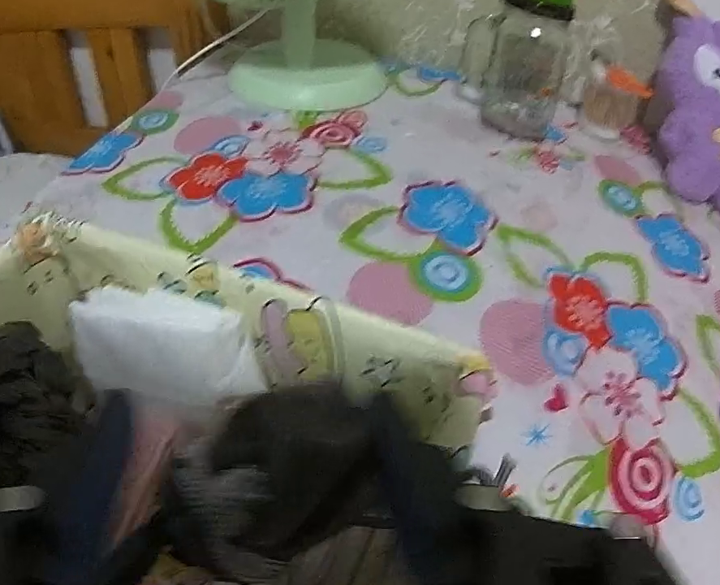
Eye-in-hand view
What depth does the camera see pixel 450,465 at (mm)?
I'd say 94 mm.
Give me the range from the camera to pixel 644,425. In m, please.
Looks like 0.260 m.
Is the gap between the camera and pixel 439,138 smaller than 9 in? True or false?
False.
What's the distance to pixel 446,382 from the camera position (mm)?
Roughly 169 mm from the viewpoint.
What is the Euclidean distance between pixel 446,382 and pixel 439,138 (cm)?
They're about 33.1 cm apart.
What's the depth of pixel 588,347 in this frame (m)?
It's about 0.297 m away.
